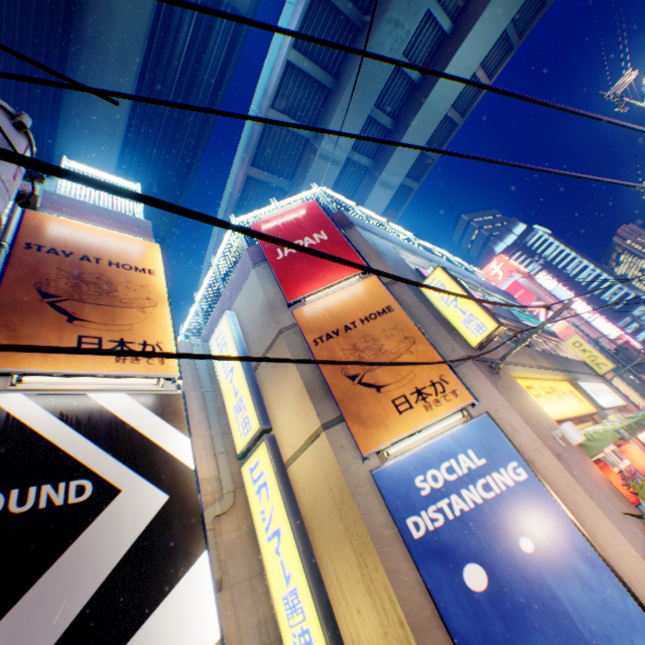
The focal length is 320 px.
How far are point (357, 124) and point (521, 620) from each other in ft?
75.0

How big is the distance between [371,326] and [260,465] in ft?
15.0

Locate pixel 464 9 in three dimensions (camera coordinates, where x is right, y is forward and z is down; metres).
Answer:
(8.55, 19.48, -18.91)

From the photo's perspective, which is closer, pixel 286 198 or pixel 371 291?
pixel 371 291

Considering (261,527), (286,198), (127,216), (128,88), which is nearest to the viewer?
(261,527)

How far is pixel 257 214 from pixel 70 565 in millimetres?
11724

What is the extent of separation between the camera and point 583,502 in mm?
5629

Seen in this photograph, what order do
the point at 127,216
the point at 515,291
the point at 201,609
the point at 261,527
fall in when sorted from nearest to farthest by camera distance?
the point at 201,609 < the point at 261,527 < the point at 127,216 < the point at 515,291

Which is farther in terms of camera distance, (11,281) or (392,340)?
(392,340)

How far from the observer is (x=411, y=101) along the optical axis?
21.8 m

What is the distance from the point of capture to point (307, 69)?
1831 centimetres

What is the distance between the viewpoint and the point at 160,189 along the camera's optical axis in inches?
830

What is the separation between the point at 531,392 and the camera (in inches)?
345

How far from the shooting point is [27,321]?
508 cm

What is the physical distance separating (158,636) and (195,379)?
7.79 metres

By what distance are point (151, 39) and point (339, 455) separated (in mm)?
21236

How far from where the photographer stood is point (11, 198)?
9.09 ft

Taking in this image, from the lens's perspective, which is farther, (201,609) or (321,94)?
(321,94)

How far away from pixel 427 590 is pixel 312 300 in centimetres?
668

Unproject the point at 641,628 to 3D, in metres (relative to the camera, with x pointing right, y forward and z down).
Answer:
(4.46, 4.51, 4.28)

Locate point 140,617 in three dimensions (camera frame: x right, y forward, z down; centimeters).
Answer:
(-193, 343, 313)

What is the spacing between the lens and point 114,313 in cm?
609

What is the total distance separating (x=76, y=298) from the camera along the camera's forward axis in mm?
5875
